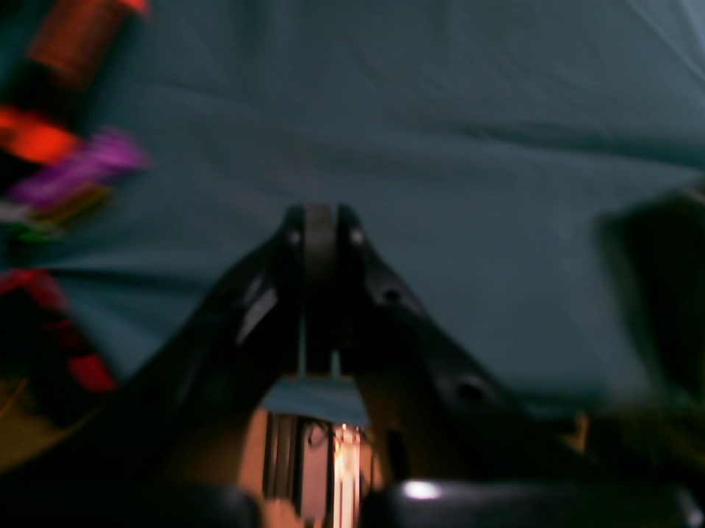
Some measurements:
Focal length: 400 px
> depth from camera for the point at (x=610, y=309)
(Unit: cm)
30.5
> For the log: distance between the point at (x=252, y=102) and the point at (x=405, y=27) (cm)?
12.6
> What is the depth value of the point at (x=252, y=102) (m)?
0.255
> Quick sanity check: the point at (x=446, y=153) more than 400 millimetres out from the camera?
no
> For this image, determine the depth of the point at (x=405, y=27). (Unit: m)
0.291
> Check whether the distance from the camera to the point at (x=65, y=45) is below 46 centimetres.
yes
